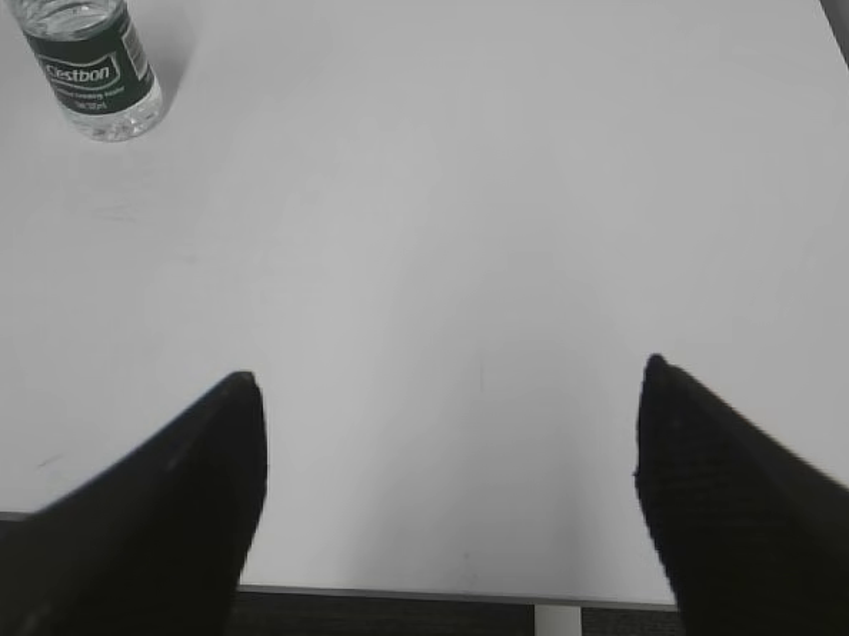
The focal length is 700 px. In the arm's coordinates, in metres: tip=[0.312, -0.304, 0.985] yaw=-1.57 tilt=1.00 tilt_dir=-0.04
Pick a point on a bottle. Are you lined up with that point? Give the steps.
Bottle: pixel (89, 52)
Going straight down, the gripper lands at: (417, 598)
Error right in the image ≈ -0.182 m
Error up in the image ≈ 0.262 m
Image right, in the arm's axes = (cos(yaw), sin(yaw)) = (cos(-1.57), sin(-1.57)) = (0.001, -1.000)
Image up, in the arm's axes = (-sin(yaw), cos(yaw)) = (1.000, 0.001)
Move = error right · image right + error up · image up = -0.182 · (0.001, -1.000) + 0.262 · (1.000, 0.001) = (0.262, 0.182) m
New position = tip + move = (0.312, -0.304) + (0.262, 0.182) = (0.574, -0.122) m
Distance to move = √(0.262² + 0.182²) = 0.319 m
Lined up (within 0.02 m)? 0.319 ≥ 0.02, so no
